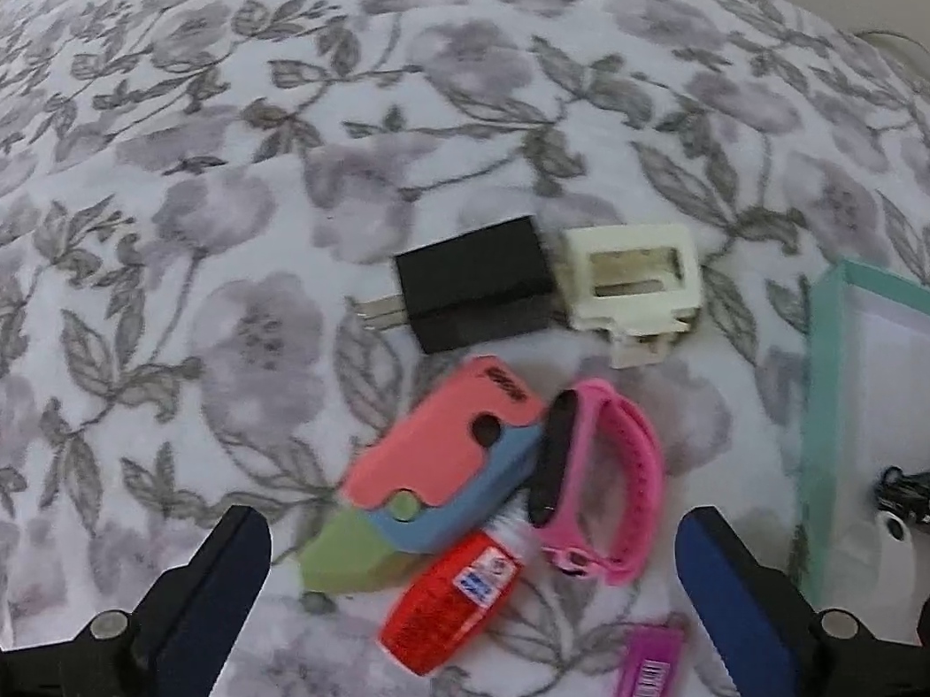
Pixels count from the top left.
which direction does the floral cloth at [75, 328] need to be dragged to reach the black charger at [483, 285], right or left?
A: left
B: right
B
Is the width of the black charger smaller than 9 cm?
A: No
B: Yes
B
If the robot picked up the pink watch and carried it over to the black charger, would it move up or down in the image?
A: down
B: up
B
